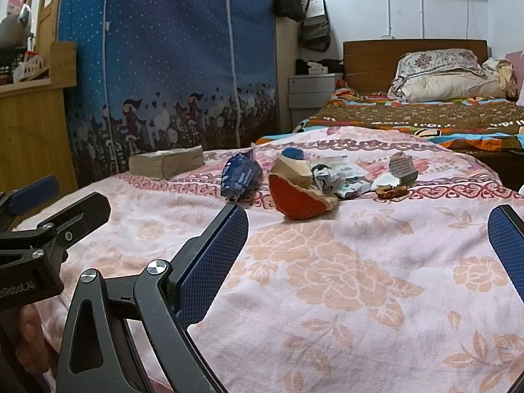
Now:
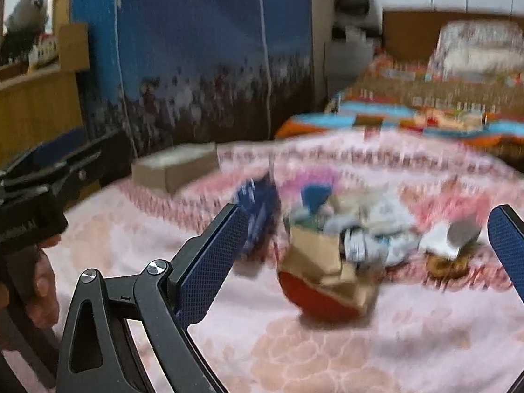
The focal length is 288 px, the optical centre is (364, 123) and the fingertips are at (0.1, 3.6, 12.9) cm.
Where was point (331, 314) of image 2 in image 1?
[306, 210]
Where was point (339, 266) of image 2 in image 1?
[311, 177]
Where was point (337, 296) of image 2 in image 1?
[310, 194]
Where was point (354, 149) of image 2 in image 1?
[319, 141]
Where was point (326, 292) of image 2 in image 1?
[302, 190]
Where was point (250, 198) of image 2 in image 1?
[239, 160]
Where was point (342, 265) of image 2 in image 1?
[313, 180]
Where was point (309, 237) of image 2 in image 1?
[289, 159]
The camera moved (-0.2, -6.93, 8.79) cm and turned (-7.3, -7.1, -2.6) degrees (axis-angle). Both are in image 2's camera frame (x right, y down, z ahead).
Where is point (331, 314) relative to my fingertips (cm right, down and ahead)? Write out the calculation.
Same point in image 1: (306, 210)
Lens distortion: too large to triangulate
Depth ≈ 13.5 cm
Right of the camera ≈ -1.9 cm
Down from the camera ≈ 10.7 cm
From the fingertips = (right, down, depth) - fingertips = (-1.9, 10.7, 13.5) - (0.1, 3.6, 12.9) = (-2.0, 7.1, 0.6) cm
Is that point where the fingertips would close? no
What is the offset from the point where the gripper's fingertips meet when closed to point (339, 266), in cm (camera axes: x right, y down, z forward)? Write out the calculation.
Same point in image 1: (311, 177)
Lens distortion: too large to triangulate
Depth ≈ 14.7 cm
Right of the camera ≈ -1.4 cm
Down from the camera ≈ 8.1 cm
From the fingertips = (right, down, depth) - fingertips = (-1.4, 8.1, 14.7) - (0.1, 3.6, 12.9) = (-1.5, 4.5, 1.8) cm
Is that point where the fingertips would close? no
